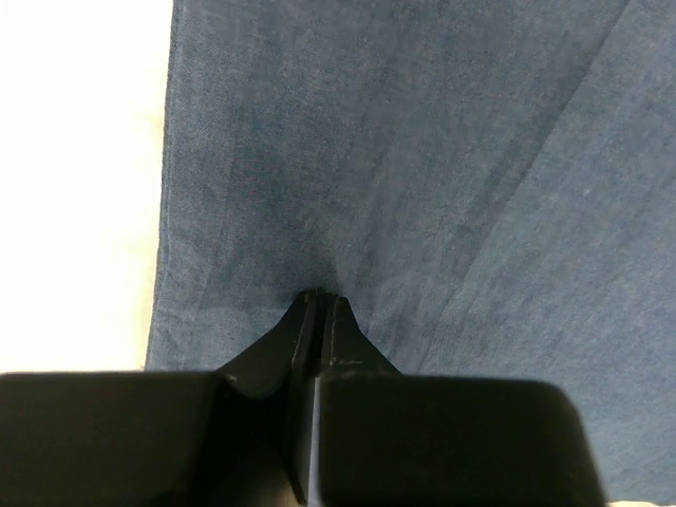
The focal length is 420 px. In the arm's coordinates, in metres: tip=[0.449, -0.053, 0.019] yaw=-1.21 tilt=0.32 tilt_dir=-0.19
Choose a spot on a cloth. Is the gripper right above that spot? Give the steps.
Cloth: at (456, 166)
Going straight down, the gripper lands at: (321, 303)
Gap right in the image ≈ 0.041 m
Gap up in the image ≈ 0.052 m
Image right, in the arm's axes = (cos(yaw), sin(yaw)) = (cos(-1.21), sin(-1.21)) = (0.353, -0.936)
Image up, in the arm's axes = (-sin(yaw), cos(yaw)) = (0.936, 0.353)
Move = gap right × image right + gap up × image up = 0.041 × (0.353, -0.936) + 0.052 × (0.936, 0.353) = (0.063, -0.020) m
Goal = tip + move = (0.449, -0.053) + (0.063, -0.020) = (0.512, -0.073) m
Distance to move = √(0.063² + (-0.020)²) = 0.066 m
Lined up (within 0.02 m)? 0.066 ≥ 0.02, so no
